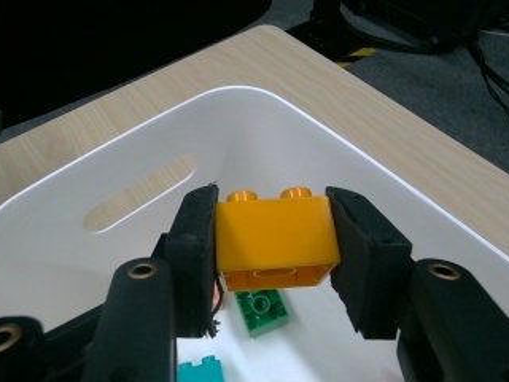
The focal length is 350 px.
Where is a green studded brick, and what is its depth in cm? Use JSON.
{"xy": [264, 306], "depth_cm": 25.4}
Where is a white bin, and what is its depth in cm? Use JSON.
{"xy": [102, 180], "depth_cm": 19.8}
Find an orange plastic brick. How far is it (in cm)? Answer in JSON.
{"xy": [274, 241], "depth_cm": 9.0}
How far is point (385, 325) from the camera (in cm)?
7.7
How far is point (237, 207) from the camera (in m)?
0.094
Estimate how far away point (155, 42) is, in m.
1.013
